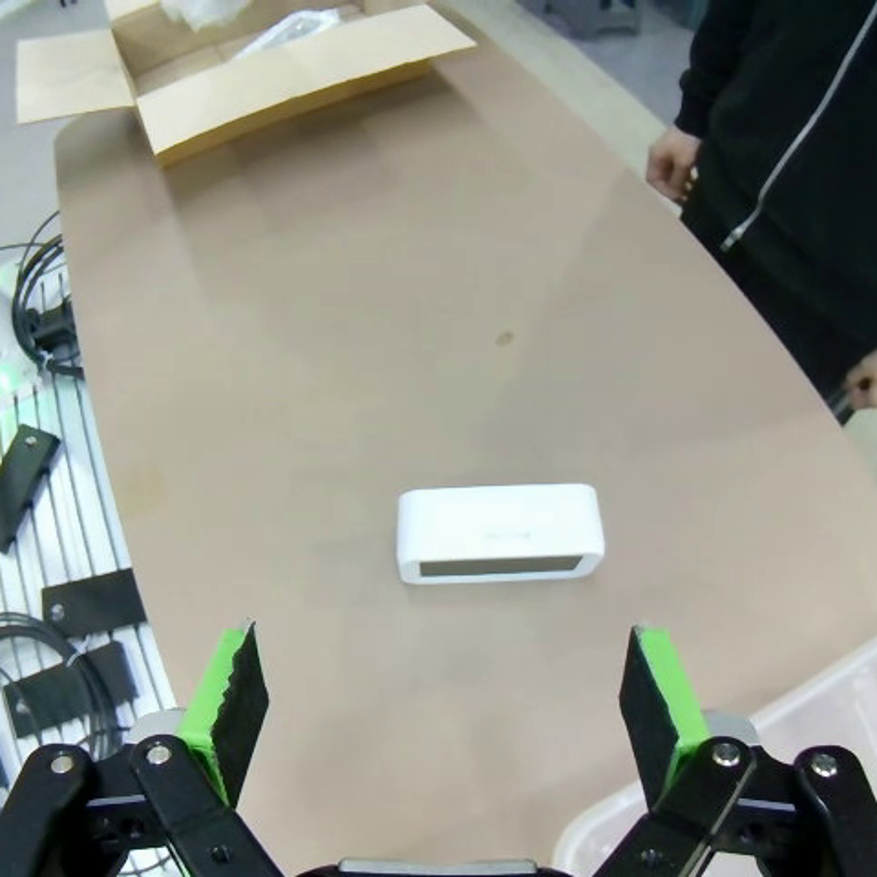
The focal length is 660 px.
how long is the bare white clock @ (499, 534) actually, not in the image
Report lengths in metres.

0.133

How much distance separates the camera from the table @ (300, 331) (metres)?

0.574

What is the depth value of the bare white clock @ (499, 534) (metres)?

0.413

